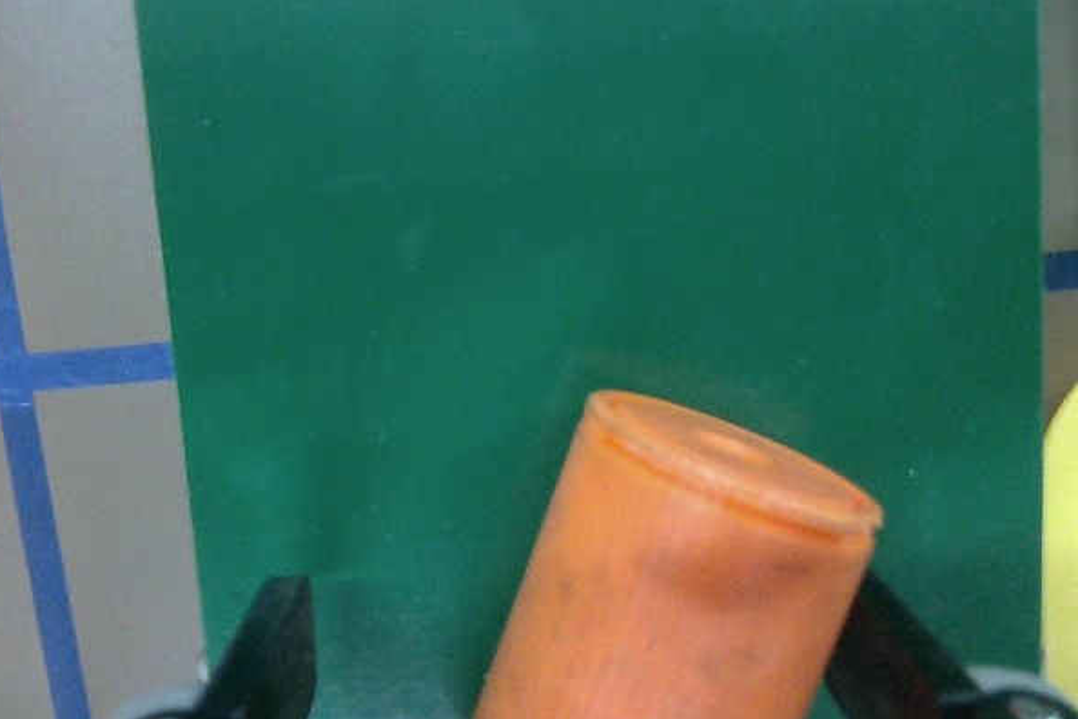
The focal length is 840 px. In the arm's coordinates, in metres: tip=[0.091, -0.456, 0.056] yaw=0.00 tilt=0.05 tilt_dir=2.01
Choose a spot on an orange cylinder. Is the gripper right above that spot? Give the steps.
Orange cylinder: pixel (701, 558)
Spot straight below the gripper: (563, 590)
Gap right in the image ≈ 0.018 m
Gap up in the image ≈ 0.021 m
Image right, in the arm's axes = (cos(yaw), sin(yaw)) = (cos(0.00), sin(0.00)) = (1.000, 0.000)
Image up, in the arm's axes = (-sin(yaw), cos(yaw)) = (0.000, 1.000)
Move = gap right × image right + gap up × image up = 0.018 × (1.000, 0.000) + 0.021 × (0.000, 1.000) = (0.018, 0.021) m
New position = tip + move = (0.091, -0.456) + (0.018, 0.021) = (0.109, -0.435) m
Distance to move = √(0.018² + 0.021²) = 0.028 m
Lined up (within 0.02 m)? 0.028 ≥ 0.02, so no
